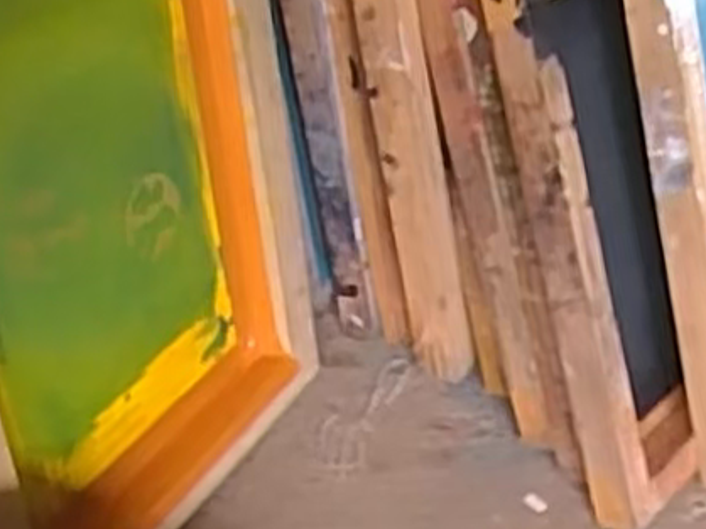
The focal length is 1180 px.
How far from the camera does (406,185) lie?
976 mm

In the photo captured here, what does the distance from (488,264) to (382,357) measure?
15.4 cm

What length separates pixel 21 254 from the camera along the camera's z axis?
742 mm

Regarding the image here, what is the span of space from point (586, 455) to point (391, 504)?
15.7cm

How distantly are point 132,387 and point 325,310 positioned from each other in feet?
0.865

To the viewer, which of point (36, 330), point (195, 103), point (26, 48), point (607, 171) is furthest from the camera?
point (607, 171)

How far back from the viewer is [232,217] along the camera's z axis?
0.931 metres

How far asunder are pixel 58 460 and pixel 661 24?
0.536 metres

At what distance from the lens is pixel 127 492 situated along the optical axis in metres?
0.846

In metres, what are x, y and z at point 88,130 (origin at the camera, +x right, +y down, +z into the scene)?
(-0.173, -0.087, 0.761)

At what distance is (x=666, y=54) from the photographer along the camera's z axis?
892mm

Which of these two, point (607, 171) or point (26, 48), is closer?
point (26, 48)

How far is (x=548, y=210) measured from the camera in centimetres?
87.3

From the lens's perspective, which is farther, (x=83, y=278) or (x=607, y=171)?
(x=607, y=171)

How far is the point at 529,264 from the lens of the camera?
933 millimetres

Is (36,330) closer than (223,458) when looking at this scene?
Yes

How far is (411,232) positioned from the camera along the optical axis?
1004mm

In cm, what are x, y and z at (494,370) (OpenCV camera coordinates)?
(11.9, 9.0, 102.4)

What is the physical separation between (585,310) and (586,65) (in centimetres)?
18.9

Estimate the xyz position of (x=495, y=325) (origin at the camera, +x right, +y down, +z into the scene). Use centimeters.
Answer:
(11.8, 5.0, 99.8)

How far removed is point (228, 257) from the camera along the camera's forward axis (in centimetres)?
93.8

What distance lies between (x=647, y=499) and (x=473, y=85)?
1.142 ft

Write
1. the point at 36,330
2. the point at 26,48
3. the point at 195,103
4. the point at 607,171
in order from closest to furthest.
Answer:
the point at 26,48
the point at 36,330
the point at 195,103
the point at 607,171
